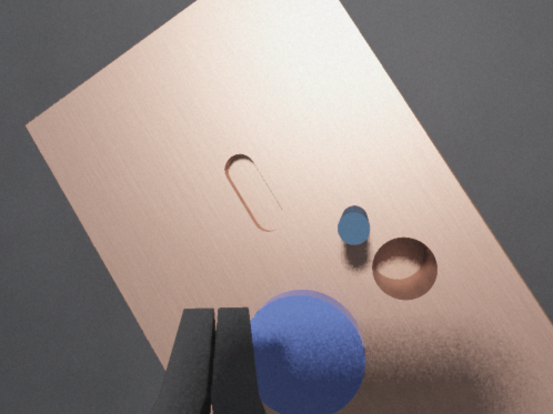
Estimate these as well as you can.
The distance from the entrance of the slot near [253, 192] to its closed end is 0.2 inches.
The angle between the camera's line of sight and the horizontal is 80 deg.
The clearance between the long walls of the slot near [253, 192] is 0.5 inches.
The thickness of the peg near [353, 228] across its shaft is 0.4 inches.
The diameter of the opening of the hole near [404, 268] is 0.9 inches.
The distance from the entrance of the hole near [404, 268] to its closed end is 1.4 inches.
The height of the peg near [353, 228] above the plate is 1.4 inches.
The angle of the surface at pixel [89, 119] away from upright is 90 deg.
